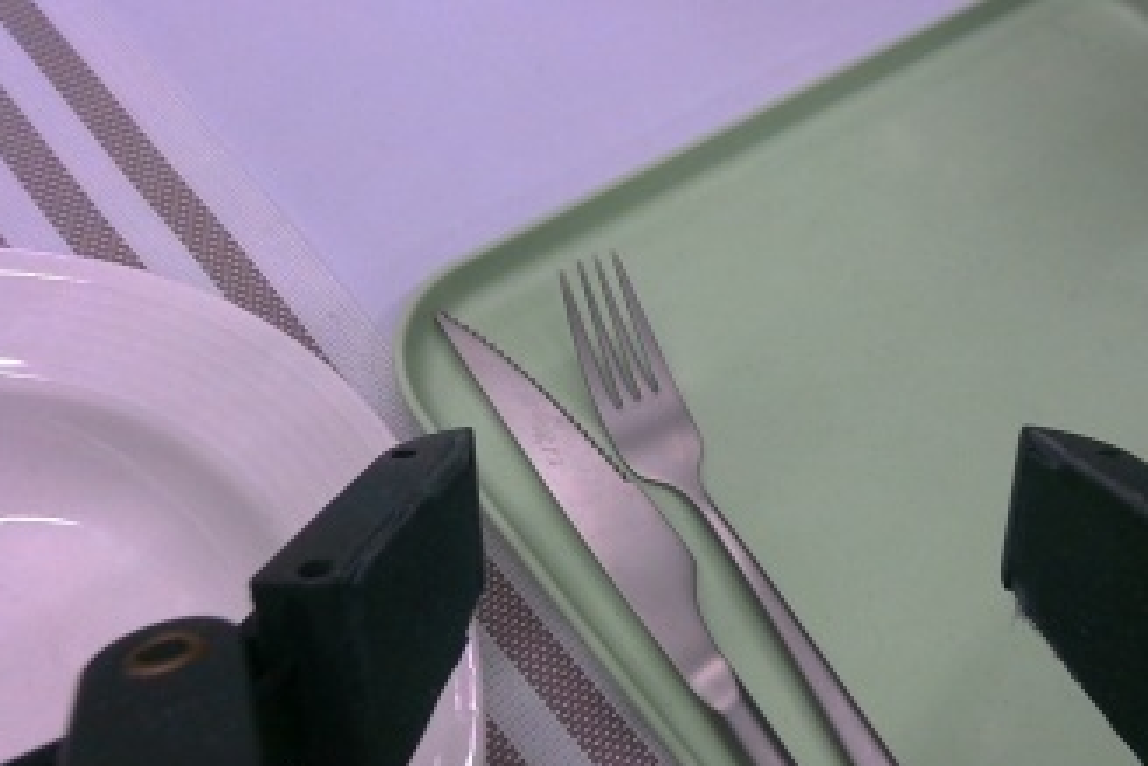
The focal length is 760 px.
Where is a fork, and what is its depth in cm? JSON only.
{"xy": [621, 358], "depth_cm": 22.0}
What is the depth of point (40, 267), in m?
0.166
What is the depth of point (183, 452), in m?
0.164
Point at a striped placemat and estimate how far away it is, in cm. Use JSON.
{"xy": [89, 173], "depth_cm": 21.9}
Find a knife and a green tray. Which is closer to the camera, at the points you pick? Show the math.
Knife: pixel (638, 547), depth ≈ 19.5 cm
Green tray: pixel (1044, 229), depth ≈ 27.8 cm
Depths: 19.5 < 27.8
Answer: knife
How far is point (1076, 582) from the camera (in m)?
0.087
